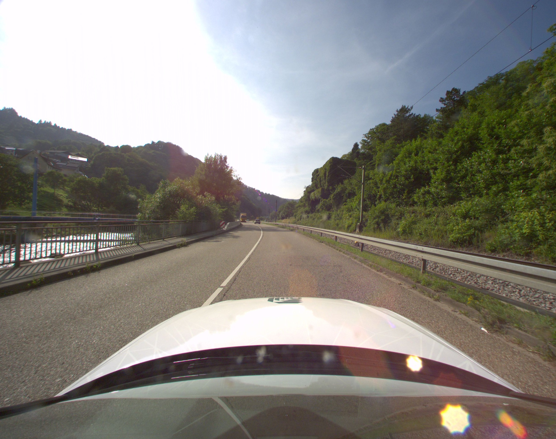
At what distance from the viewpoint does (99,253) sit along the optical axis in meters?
7.82

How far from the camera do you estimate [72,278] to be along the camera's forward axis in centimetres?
537

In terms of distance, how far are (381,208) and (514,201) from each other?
34.0ft

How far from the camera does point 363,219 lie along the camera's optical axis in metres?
24.2

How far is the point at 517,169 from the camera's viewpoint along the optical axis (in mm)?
12025

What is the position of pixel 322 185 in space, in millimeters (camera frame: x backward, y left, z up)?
(-53261, -10393, 8219)

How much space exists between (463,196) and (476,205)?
394cm

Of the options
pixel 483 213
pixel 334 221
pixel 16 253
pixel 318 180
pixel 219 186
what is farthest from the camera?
pixel 318 180

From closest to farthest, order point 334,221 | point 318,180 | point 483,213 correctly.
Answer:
point 483,213, point 334,221, point 318,180

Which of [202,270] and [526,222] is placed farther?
[526,222]

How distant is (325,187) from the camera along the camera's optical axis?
51704 millimetres

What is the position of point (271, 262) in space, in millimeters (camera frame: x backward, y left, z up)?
(-7408, 388, -1555)

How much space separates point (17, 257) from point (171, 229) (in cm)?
821

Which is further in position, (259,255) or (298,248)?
(298,248)

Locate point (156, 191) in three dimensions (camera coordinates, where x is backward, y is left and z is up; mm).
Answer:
(-23842, 14394, 2990)

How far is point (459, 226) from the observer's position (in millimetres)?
11252

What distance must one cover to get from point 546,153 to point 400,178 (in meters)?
10.1

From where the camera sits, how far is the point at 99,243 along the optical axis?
8207 mm

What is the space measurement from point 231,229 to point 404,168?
21.6 m

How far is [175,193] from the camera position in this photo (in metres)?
21.7

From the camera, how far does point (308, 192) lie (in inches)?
2419

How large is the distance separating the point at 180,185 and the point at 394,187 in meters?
21.5

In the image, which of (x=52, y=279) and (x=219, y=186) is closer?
(x=52, y=279)
